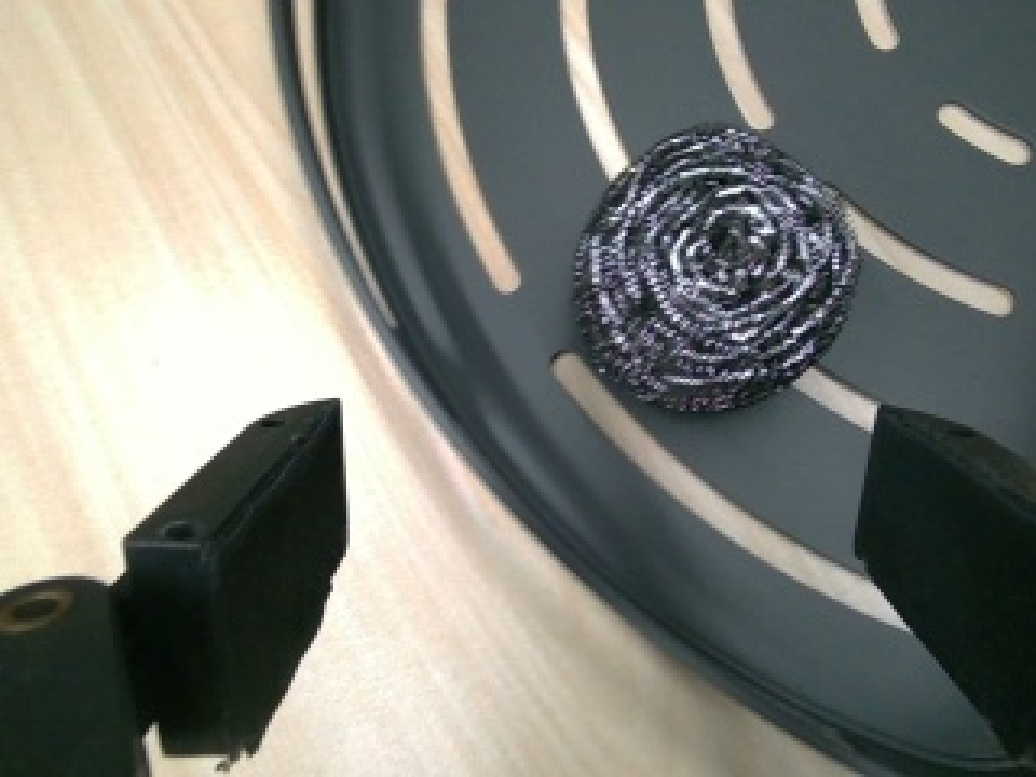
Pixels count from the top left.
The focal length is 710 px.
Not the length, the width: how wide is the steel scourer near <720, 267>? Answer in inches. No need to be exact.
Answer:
Around 2 in.
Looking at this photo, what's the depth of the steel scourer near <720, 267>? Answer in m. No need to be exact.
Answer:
Around 0.14 m.
